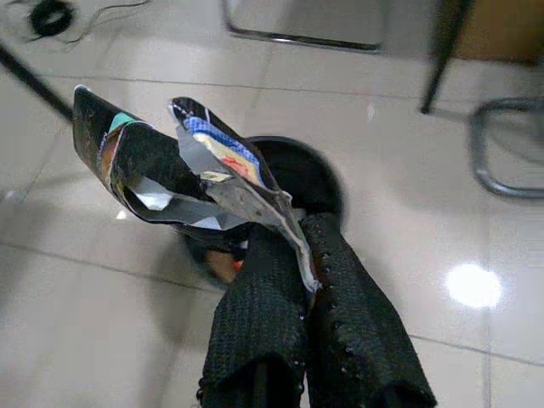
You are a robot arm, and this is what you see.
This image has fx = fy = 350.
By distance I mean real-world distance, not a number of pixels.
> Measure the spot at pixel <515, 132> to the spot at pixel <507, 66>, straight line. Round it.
~0.19 m
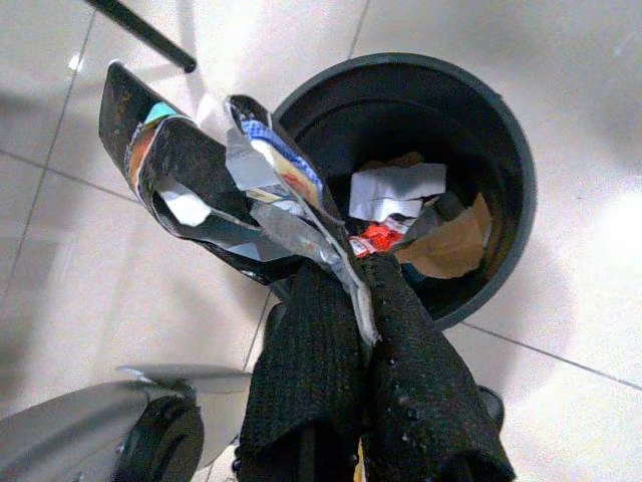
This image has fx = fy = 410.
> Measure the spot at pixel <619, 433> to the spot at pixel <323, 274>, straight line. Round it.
~0.61 m
